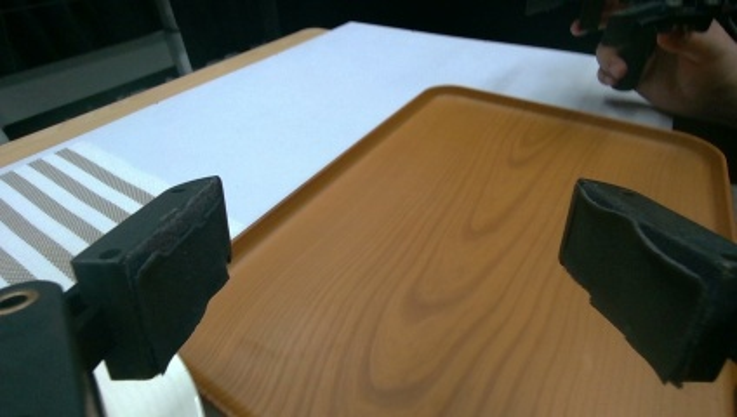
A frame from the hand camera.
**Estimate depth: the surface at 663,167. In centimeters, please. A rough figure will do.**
31 cm

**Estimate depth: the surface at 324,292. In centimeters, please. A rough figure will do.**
22 cm

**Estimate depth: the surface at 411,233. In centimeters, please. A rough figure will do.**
26 cm

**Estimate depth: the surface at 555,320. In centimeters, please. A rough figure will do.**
20 cm

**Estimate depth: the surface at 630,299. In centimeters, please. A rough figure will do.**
7 cm

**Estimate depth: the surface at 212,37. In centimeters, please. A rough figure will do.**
165 cm

